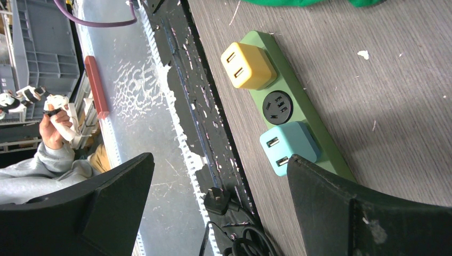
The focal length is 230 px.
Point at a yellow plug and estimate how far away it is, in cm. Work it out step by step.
Location: (250, 70)
Opposite edges: (234, 42), (260, 89)
Size in the image = √((260 - 234)² + (89 - 42)²) = 54 px
Physical size ≈ 5.3 cm
Depth = focal length · physical size / size in the image = 230 · 5.3 / 54 = 22.6 cm
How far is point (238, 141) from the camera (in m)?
0.33
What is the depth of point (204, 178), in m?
0.39
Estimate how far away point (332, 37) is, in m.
0.22
